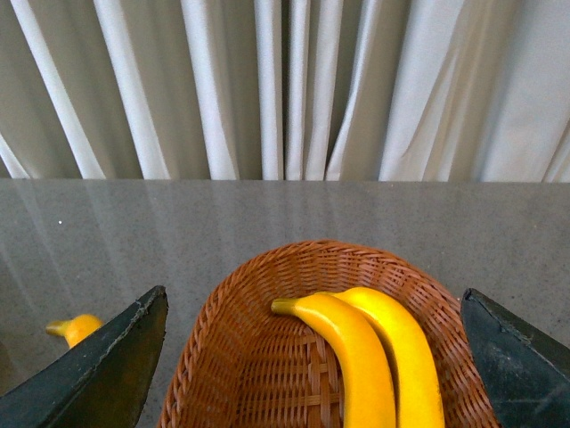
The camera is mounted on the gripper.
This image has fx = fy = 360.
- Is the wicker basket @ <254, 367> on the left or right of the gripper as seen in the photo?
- Left for the wicker basket @ <254, 367>.
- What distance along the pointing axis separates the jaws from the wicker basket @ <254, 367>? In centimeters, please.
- Around 13.6 cm forward.
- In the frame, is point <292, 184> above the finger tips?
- Yes.
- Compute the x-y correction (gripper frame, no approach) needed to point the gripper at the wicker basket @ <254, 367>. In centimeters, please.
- It's 3.7 cm left and 21.2 cm down.
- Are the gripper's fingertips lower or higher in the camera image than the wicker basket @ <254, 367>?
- In the camera image, the gripper's fingertips appear higher than the wicker basket @ <254, 367>.
